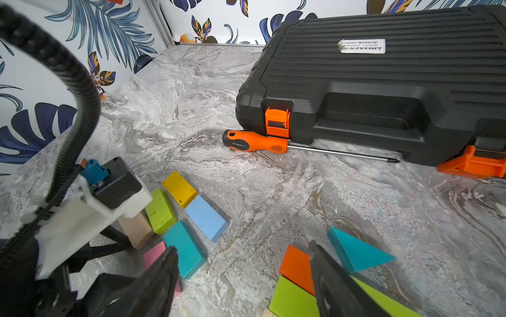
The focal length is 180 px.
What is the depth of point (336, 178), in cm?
24.8
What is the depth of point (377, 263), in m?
0.165
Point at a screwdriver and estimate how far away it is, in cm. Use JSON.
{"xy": [246, 141], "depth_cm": 28.3}
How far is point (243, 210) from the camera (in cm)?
24.9
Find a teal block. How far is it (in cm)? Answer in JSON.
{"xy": [359, 255], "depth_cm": 17.0}
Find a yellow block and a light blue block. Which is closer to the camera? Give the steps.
Yellow block: pixel (181, 190), depth ≈ 27.4 cm
Light blue block: pixel (204, 216), depth ≈ 24.1 cm
Depths: 24.1 < 27.4
Closer: light blue block
